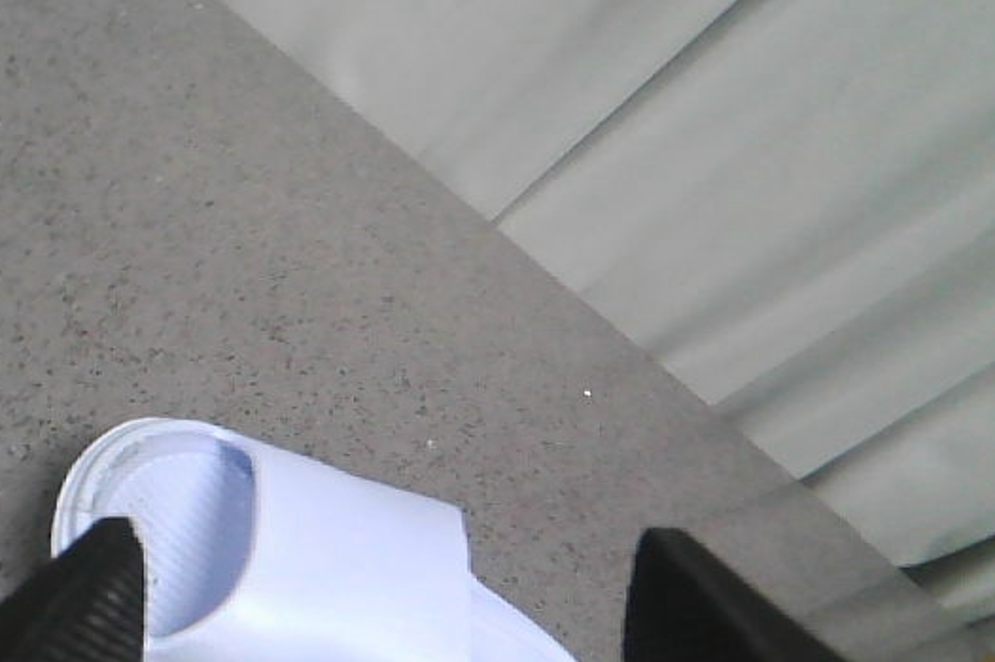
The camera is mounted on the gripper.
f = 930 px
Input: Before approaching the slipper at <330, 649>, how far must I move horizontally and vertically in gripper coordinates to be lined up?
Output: 1.7 cm to the left and 10.5 cm down
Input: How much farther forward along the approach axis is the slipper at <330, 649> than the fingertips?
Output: 11.6 cm
